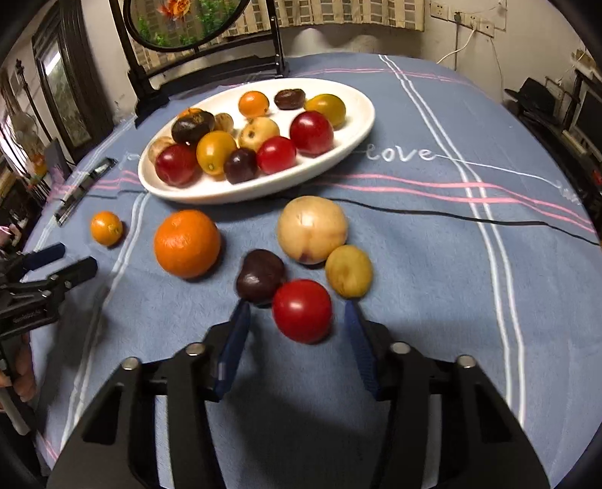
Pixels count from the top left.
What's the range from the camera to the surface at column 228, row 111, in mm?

281 mm.

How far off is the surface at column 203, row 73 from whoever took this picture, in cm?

37 cm.

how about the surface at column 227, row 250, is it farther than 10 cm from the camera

Yes.

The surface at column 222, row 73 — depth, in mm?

372 mm.

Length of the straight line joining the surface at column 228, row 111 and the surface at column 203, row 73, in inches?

9 in.

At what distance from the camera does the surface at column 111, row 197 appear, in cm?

23 cm.

